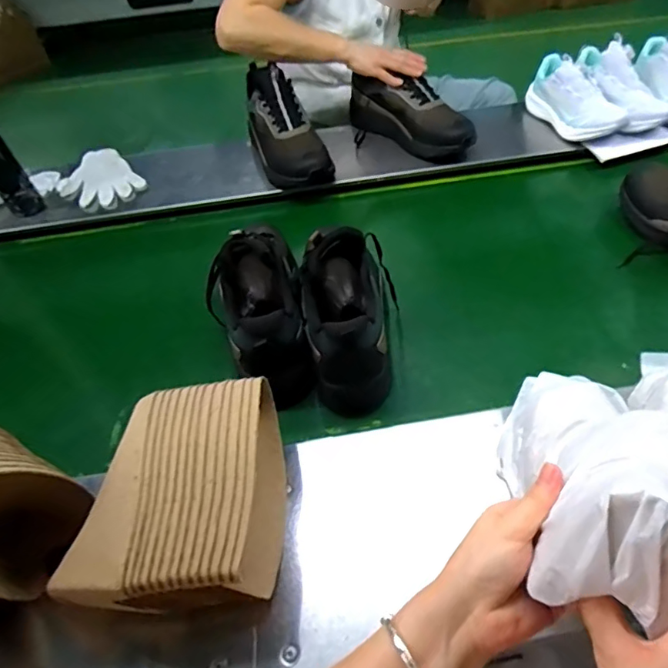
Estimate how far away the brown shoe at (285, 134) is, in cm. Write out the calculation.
Edges: (250, 63), (317, 185)
Actual size parallel to the image plane ≈ 27.5 cm
Size in pixels = sqrt((317 - 250)^2 + (185 - 63)^2) = 139 px
Focal length ≈ 500 px
Depth = focal length * actual size / size in pixels = 500 * 27.5 / 139 = 98.9 cm
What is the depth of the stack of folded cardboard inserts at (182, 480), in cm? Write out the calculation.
Edges: (54, 572), (279, 570)
Actual size parallel to the image plane ≈ 21.3 cm
Size in pixels = sqrt((279 - 54)^2 + (572 - 570)^2) = 225 px
Depth = focal length * actual size / size in pixels = 500 * 21.3 / 225 = 47.3 cm
